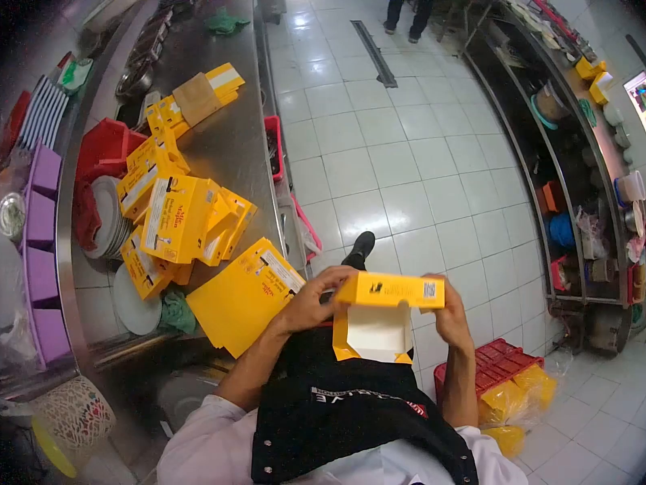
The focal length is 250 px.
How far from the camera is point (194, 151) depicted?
2.366ft

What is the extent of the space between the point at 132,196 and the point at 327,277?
0.477 m

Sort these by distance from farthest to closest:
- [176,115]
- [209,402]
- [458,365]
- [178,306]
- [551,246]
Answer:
[551,246], [176,115], [178,306], [458,365], [209,402]

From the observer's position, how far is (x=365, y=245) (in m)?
1.403

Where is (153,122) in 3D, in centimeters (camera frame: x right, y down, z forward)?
(-55.8, -39.0, 60.1)

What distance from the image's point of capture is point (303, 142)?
1.502 meters

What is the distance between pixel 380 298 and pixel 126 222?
626 millimetres

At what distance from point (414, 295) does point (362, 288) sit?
0.288 ft

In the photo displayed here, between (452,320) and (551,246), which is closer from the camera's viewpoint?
(452,320)

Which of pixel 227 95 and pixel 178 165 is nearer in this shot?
pixel 178 165

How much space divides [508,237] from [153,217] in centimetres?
191.9

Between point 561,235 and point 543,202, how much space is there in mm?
285

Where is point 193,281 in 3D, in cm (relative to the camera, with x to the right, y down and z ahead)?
(-37.0, 10.8, 63.1)

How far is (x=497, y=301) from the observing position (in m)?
1.379

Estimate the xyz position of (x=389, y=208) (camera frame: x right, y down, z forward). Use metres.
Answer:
(0.405, -0.210, 1.463)

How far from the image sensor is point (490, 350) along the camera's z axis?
4.187 feet

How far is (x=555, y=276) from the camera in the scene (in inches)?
48.18

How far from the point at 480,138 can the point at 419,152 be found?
1.828 feet

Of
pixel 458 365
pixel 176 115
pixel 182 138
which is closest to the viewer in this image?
pixel 458 365

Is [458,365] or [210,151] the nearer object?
[458,365]

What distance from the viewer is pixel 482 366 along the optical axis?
1.085 meters

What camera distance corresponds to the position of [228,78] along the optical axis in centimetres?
64.7

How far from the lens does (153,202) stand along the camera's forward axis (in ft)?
1.258
